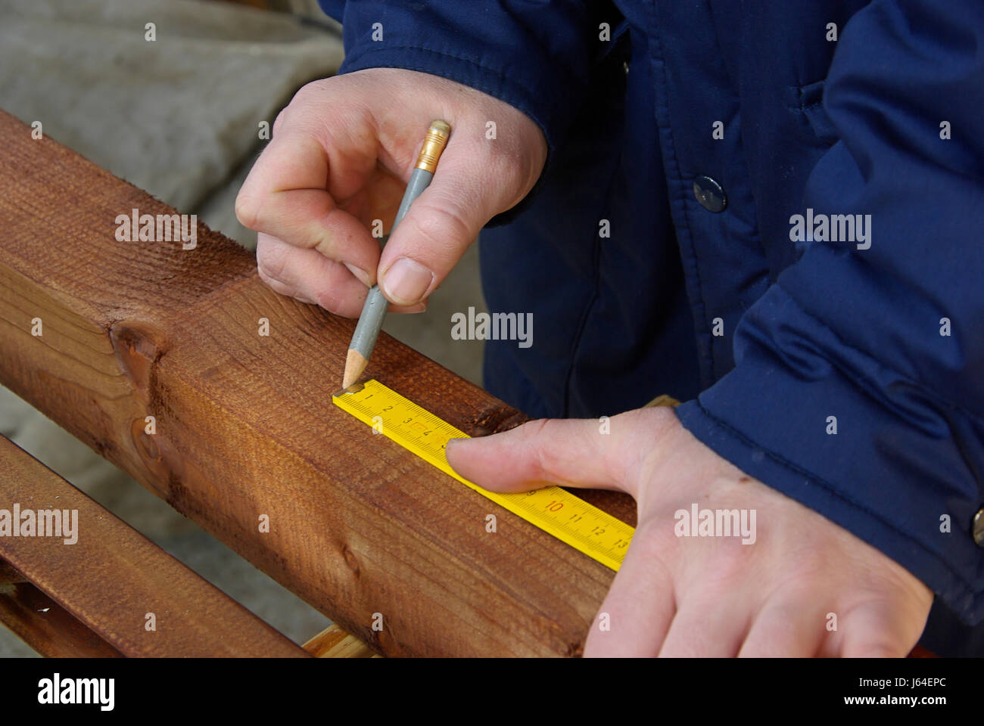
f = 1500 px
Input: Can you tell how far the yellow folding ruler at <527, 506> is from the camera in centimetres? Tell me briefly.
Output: It's 53.7 centimetres away.
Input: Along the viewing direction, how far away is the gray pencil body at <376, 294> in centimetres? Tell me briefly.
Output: Around 60.3 centimetres.
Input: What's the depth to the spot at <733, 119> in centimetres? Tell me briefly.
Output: 64.8 centimetres, roughly.
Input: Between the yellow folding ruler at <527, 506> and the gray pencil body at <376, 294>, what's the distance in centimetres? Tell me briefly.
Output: They're about 11.8 centimetres apart.
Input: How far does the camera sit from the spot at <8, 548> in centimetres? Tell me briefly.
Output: It's about 54.4 centimetres away.
